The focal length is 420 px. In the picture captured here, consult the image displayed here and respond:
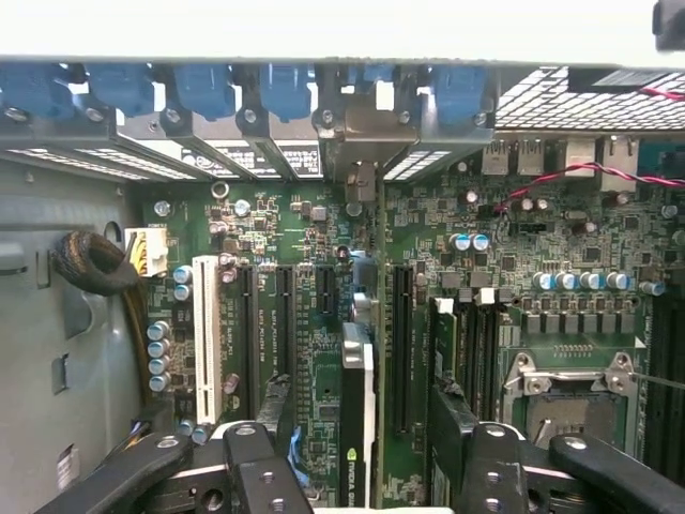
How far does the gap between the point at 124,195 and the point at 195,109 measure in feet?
0.44

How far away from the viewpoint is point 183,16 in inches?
2.76

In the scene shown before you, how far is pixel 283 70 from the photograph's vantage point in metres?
0.10

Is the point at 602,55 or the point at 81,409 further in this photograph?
the point at 81,409

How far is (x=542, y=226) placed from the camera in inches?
8.45

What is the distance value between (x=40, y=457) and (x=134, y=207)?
4.69 inches

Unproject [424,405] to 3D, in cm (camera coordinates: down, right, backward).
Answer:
(7.9, 4.5, -23.1)

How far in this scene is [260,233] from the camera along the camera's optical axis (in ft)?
0.73

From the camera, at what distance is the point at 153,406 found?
218 mm

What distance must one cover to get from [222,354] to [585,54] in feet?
0.68

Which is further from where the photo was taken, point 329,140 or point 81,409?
point 81,409

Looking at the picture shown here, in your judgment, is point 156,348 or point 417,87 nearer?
point 417,87

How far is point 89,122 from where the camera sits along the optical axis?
110mm

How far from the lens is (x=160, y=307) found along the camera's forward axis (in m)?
0.22

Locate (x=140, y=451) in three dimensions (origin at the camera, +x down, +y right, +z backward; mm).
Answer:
(41, -43, -90)

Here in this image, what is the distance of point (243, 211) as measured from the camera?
0.722 ft

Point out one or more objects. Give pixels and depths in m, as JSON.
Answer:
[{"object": "gpu", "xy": [356, 402], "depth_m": 0.158}, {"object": "green motherboard", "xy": [514, 257], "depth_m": 0.226}]

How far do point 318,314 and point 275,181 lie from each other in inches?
2.89
